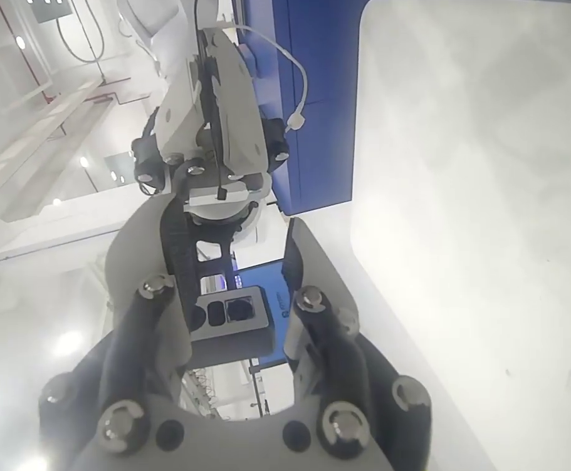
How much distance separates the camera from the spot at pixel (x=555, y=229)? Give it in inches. 12.9 inches
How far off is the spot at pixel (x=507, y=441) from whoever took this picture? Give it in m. 0.463 meters
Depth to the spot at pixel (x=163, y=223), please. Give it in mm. 105 millimeters
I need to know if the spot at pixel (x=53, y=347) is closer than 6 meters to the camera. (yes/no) Yes
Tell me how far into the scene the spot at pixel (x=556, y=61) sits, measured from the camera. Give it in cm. 27.6 centimeters
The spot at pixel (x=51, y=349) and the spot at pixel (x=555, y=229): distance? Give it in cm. 536.4 centimeters
